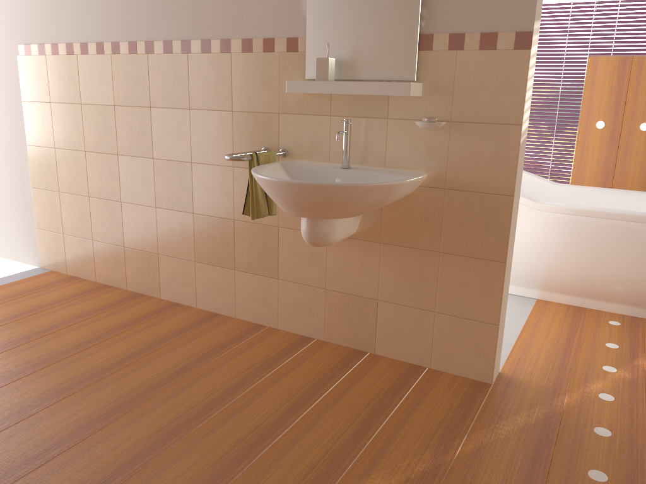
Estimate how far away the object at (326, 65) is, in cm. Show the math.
Edges: (326, 53), (326, 80)
True span: about 11.3 cm
Apparent span = 80 - 53 = 27 px
Focal length: about 560 px
Depth = focal length * true span / apparent span = 560 * 11.3 / 27 = 234.4 cm
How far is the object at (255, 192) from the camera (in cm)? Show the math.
Edges: (259, 152), (259, 218)
True span: about 29.3 cm
Apparent span = 218 - 152 = 66 px
Depth = focal length * true span / apparent span = 560 * 29.3 / 66 = 248.6 cm
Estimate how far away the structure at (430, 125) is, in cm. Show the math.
Edges: (415, 123), (445, 123)
True span: about 11.8 cm
Apparent span = 445 - 415 = 30 px
Depth = focal length * true span / apparent span = 560 * 11.8 / 30 = 220.3 cm
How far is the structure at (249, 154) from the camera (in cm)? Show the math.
Edges: (224, 157), (286, 150)
True span: about 27.6 cm
Apparent span = sqrt((286 - 224)^2 + (157 - 150)^2) = 62 px
Depth = focal length * true span / apparent span = 560 * 27.6 / 62 = 249.3 cm
